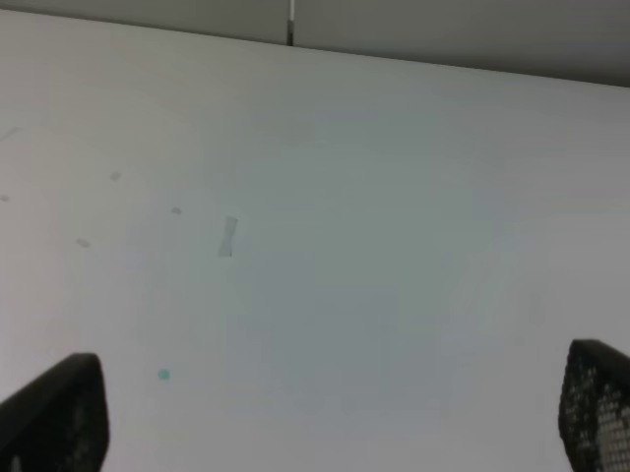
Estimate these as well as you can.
the spot at pixel (63, 37) distance to camera: 0.63 m
distant one of the spot at pixel (132, 112), the spot at pixel (297, 335): the spot at pixel (132, 112)
depth at the spot at pixel (350, 165): 0.54 m
camera range to the spot at pixel (523, 16): 0.62 m
range the spot at pixel (297, 335) to the spot at pixel (523, 16): 0.42 m
depth at the spot at pixel (355, 46): 0.66 m
